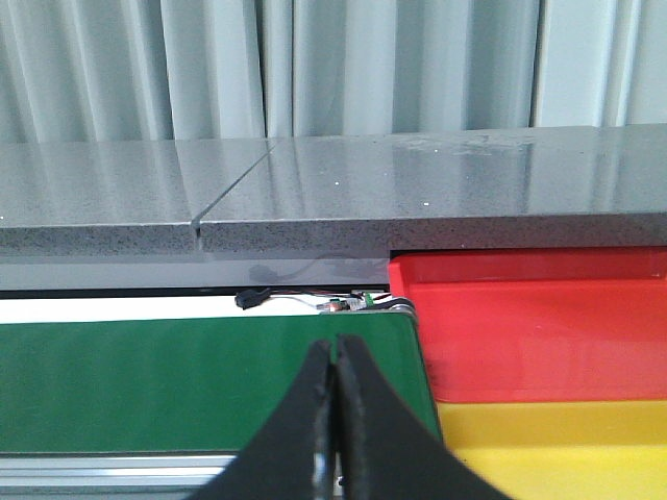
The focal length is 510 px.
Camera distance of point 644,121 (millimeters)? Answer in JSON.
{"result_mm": 1110}

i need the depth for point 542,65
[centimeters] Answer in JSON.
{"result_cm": 110.4}

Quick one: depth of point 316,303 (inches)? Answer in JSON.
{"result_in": 23.2}

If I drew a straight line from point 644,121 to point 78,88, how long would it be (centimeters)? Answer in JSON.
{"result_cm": 127.3}

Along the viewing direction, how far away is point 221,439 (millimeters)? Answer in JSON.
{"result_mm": 293}

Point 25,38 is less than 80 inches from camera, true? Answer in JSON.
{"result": true}

